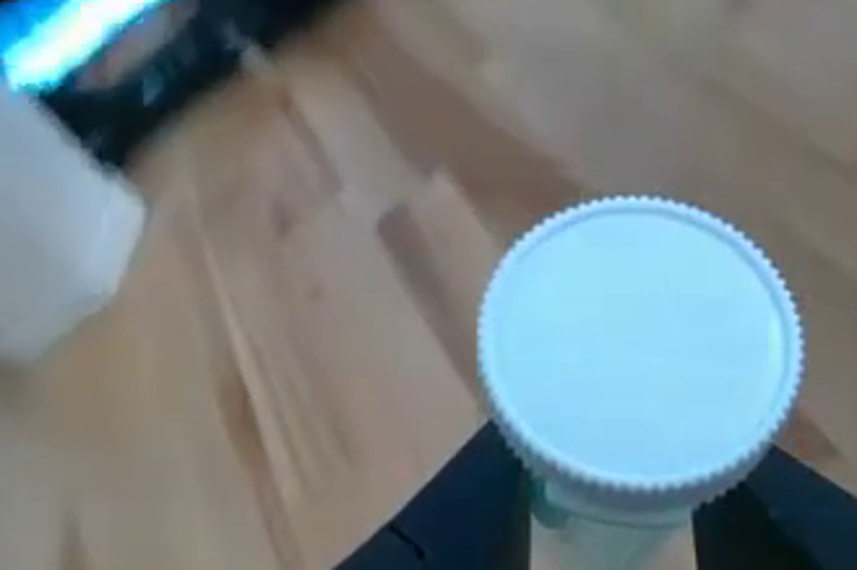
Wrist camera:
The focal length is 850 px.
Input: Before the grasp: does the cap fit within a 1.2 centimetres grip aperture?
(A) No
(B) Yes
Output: (A) No
